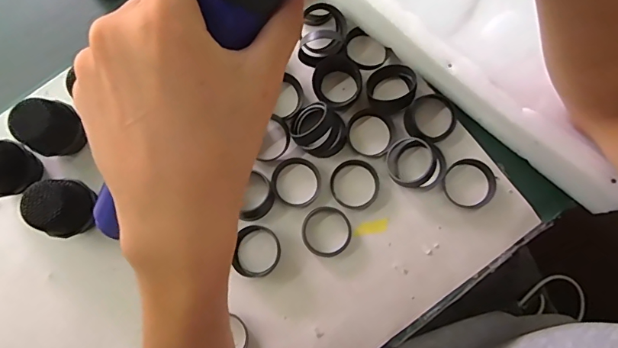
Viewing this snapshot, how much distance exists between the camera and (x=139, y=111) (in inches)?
6.33

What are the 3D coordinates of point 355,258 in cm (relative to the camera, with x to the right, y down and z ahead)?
(4.1, 7.4, 37.5)

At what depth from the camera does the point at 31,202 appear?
1.093 feet

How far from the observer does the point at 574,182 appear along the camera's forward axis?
0.359 meters

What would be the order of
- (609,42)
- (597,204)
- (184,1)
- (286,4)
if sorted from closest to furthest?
1. (184,1)
2. (286,4)
3. (609,42)
4. (597,204)

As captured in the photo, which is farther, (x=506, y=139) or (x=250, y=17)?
(x=506, y=139)

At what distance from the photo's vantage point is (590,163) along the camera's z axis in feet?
1.127

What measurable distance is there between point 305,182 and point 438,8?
193 millimetres

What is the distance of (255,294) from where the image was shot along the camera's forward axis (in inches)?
14.54

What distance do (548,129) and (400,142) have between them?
119mm

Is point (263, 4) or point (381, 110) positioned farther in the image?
point (381, 110)

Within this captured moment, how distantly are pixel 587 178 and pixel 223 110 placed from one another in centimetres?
31.2

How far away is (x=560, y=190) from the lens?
0.381 m

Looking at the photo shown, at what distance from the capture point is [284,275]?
373 mm

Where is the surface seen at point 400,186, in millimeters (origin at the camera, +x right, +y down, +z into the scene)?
(83, 11, 383)

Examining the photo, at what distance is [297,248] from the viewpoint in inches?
14.84

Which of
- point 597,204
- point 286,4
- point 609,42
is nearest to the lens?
point 286,4

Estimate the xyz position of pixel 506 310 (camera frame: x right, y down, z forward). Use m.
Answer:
(0.229, 0.158, 0.493)

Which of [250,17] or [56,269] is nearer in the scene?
[250,17]

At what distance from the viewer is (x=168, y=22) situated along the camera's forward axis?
6.04 inches

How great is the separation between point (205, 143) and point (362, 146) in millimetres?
243

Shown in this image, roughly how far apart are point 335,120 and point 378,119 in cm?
4.8

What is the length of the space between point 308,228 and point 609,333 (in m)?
0.236
